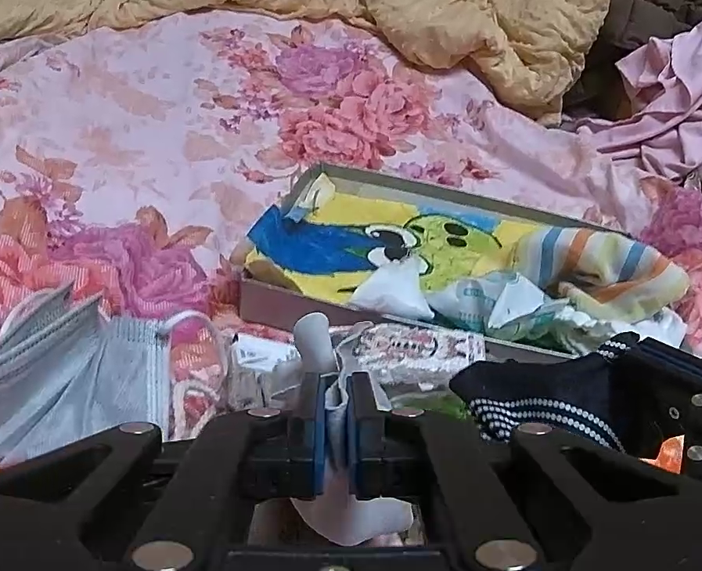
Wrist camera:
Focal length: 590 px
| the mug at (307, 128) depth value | can't see any mug |
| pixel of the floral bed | (142, 115) |
